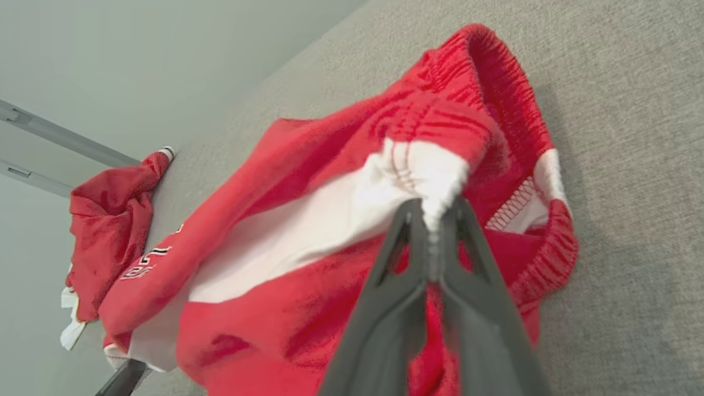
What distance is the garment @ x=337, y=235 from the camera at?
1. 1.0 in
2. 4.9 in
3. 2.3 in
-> 2
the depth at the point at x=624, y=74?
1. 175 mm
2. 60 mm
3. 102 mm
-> 1
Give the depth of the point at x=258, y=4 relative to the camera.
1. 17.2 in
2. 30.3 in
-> 2
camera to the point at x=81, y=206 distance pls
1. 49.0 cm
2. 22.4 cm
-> 1
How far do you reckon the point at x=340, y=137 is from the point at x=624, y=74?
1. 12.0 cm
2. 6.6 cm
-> 1
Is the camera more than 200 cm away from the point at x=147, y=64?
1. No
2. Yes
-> 1
